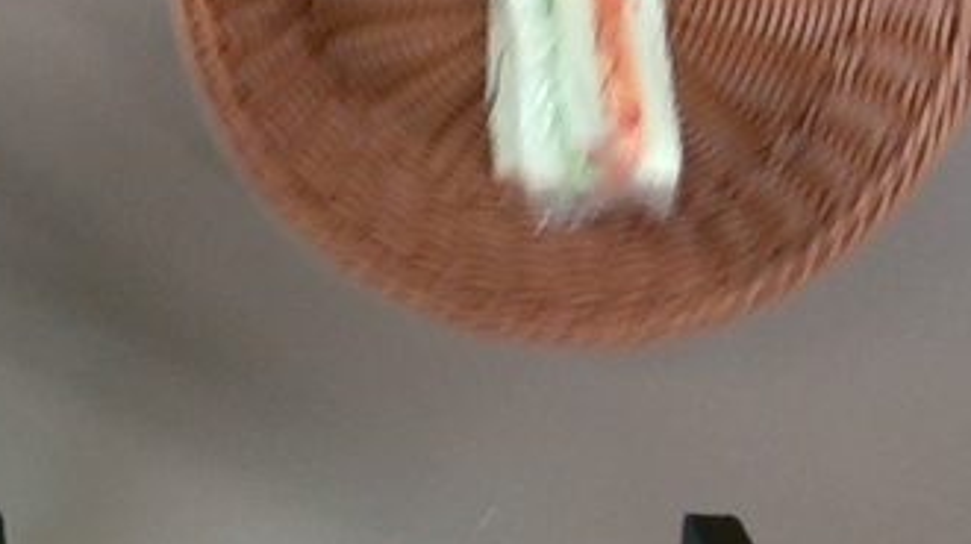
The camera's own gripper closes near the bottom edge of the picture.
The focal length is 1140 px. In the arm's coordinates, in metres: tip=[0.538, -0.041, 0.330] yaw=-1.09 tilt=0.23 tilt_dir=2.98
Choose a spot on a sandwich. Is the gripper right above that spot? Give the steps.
Sandwich: at (581, 19)
Going straight down, the gripper lands at: (495, 75)
Offset right in the image ≈ 0.029 m
Offset up in the image ≈ 0.025 m
Image right, in the arm's axes = (cos(yaw), sin(yaw)) = (cos(-1.09), sin(-1.09)) = (0.462, -0.887)
Image up, in the arm's axes = (-sin(yaw), cos(yaw)) = (0.887, 0.462)
Move = offset right × image right + offset up × image up = 0.029 × (0.462, -0.887) + 0.025 × (0.887, 0.462) = (0.036, -0.014) m
New position = tip + move = (0.538, -0.041) + (0.036, -0.014) = (0.574, -0.055) m
Distance to move = √(0.036² + (-0.014)²) = 0.039 m
Lined up (within 0.02 m)? 0.039 ≥ 0.02, so no
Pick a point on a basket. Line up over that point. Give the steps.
Basket: at (345, 30)
Going straight down, the gripper lands at: (495, 75)
Offset right in the image ≈ -0.066 m
Offset up in the image ≈ -0.001 m
Image right, in the arm's axes = (cos(yaw), sin(yaw)) = (cos(-1.09), sin(-1.09)) = (0.462, -0.887)
Image up, in the arm's axes = (-sin(yaw), cos(yaw)) = (0.887, 0.462)
Move = offset right × image right + offset up × image up = -0.066 × (0.462, -0.887) + (-0.001) × (0.887, 0.462) = (-0.031, 0.058) m
New position = tip + move = (0.538, -0.041) + (-0.031, 0.058) = (0.507, 0.017) m
Distance to move = √((-0.031)² + 0.058²) = 0.066 m
Lined up before the move (within 0.02 m)? 0.066 ≥ 0.02, so no
